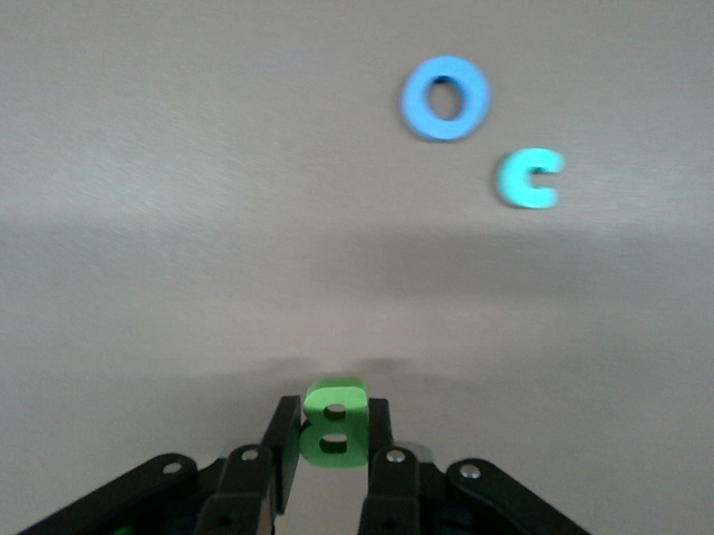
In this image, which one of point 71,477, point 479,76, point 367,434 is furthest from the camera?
point 71,477

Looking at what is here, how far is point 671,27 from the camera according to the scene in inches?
7.12

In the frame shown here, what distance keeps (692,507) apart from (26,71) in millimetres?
355

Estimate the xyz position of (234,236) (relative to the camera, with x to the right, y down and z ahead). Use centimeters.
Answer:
(-5.4, -1.5, 18.6)

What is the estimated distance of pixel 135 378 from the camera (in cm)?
19.2

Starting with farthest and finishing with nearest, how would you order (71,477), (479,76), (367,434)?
1. (71,477)
2. (479,76)
3. (367,434)

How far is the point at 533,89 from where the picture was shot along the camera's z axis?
0.182m

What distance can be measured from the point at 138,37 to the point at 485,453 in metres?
0.236

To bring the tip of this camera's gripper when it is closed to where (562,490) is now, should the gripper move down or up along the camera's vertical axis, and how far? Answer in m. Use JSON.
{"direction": "down", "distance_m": 0.041}

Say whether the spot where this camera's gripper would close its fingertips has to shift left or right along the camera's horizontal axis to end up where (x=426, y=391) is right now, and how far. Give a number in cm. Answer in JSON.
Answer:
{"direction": "right", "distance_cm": 4.0}

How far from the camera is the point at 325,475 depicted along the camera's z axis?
199 mm

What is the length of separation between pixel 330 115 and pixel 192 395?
0.450 ft

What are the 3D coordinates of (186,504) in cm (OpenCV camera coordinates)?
(-4.3, 5.7, 10.6)

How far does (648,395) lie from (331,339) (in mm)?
148

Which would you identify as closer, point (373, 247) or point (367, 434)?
point (367, 434)

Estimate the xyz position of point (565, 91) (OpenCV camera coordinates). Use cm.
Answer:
(8.7, -7.7, 18.3)

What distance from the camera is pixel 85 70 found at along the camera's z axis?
0.177 metres

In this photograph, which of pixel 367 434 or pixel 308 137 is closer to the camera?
pixel 367 434

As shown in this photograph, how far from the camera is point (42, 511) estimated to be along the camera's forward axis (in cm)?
19.8

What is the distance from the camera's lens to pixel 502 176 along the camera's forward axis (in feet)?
0.601

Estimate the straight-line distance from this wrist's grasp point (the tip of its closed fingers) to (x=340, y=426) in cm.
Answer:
2.1

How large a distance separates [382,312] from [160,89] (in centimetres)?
13.3

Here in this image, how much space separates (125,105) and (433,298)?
0.154 meters

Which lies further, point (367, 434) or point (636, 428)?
point (636, 428)

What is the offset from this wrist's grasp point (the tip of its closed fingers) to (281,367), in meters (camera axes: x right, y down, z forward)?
(-0.025, -0.020, 0.028)

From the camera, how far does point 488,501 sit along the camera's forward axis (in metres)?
0.098

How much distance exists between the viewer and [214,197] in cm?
18.4
